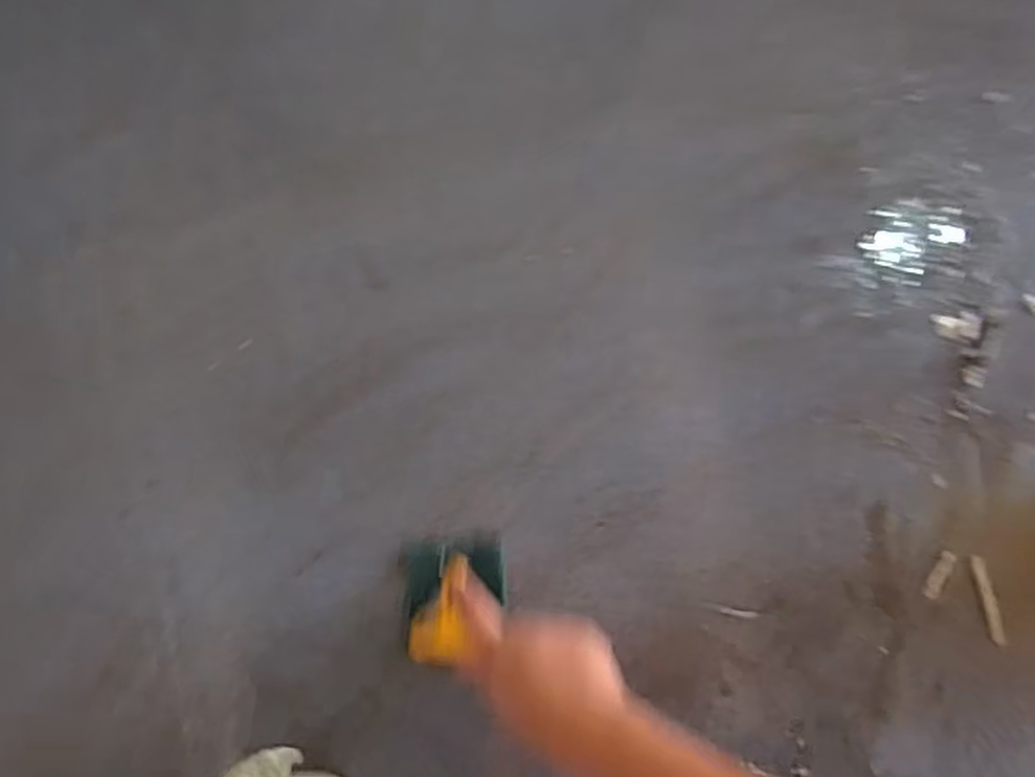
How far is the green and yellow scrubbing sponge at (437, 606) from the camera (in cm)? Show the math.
Opposite edges: (451, 537), (451, 668)
Actual span ≈ 9.1 cm
Span in pixels = 668 − 537 = 131 px
Focal length ≈ 800 px
Distance = focal length × actual span / span in pixels = 800 × 9.1 / 131 = 55.6 cm
